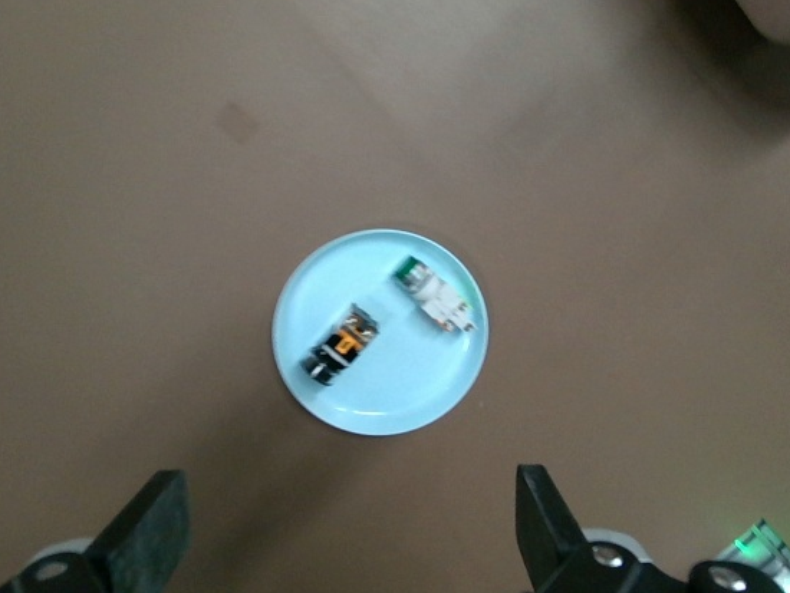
Does the end effector have to travel left to line up with the blue plate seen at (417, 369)?
no

Relative to the hand, does the component seen at (438, 299) fall on the left or right?
right

Looking at this photo, what's the depth of the component seen at (438, 299) in cm?
about 45.9 centimeters

